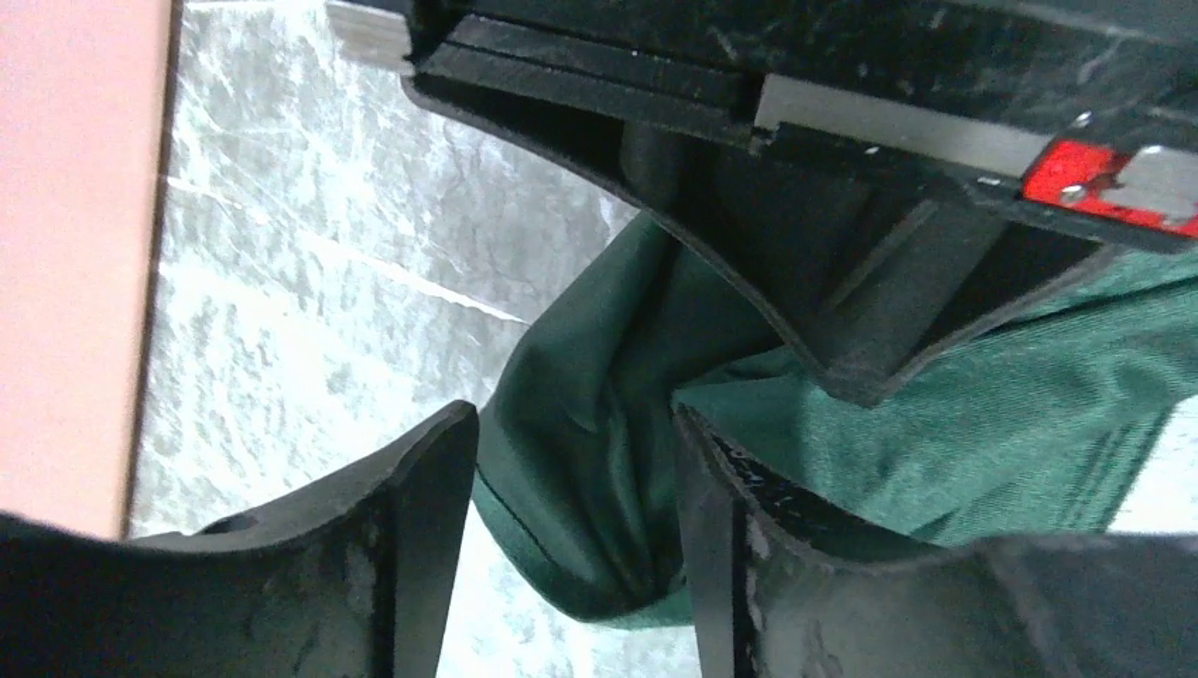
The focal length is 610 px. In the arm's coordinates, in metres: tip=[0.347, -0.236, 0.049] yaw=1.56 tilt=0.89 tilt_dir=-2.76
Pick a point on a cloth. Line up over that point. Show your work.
Cloth: pixel (1005, 448)
Going straight down, the gripper lands at: (600, 403)
Gap right in the picture: about 0.095 m
Gap up in the picture: about -0.004 m
Picture right, in the arm's axes = (cos(yaw), sin(yaw)) = (cos(1.56), sin(1.56)) = (0.011, 1.000)
Picture up, in the arm's axes = (-sin(yaw), cos(yaw)) = (-1.000, 0.011)
Move = gap right * picture right + gap up * picture up = 0.095 * (0.011, 1.000) + (-0.004) * (-1.000, 0.011) = (0.005, 0.095) m
Target = tip + move = (0.347, -0.236) + (0.005, 0.095) = (0.352, -0.141) m
Length of the move = sqrt(0.005^2 + 0.095^2) = 0.095 m
Lined up already (within 0.02 m)? 0.095 >= 0.02, so no
